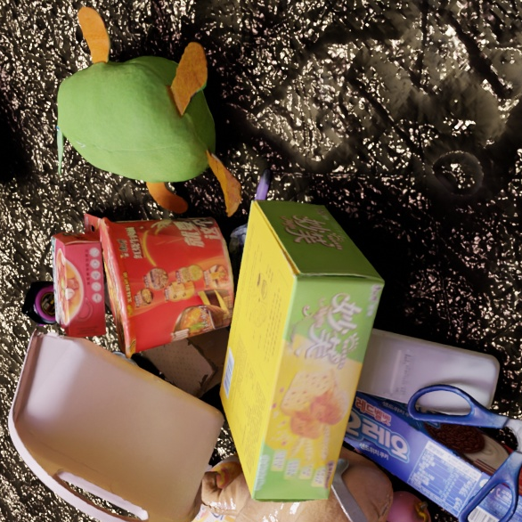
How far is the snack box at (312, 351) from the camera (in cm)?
68.6
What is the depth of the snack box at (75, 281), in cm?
91.7
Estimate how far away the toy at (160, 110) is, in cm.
76.2
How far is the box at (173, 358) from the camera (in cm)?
89.2
